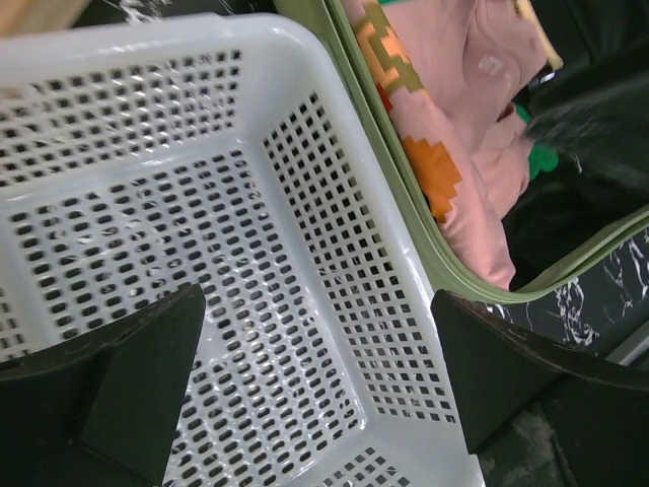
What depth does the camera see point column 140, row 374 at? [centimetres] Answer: 9.5
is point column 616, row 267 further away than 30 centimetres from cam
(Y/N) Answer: Y.
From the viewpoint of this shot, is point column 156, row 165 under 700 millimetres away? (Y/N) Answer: Y.
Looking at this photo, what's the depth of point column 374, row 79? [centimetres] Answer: 25.4
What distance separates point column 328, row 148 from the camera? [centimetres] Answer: 27.2
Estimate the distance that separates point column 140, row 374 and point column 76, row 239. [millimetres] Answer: 222
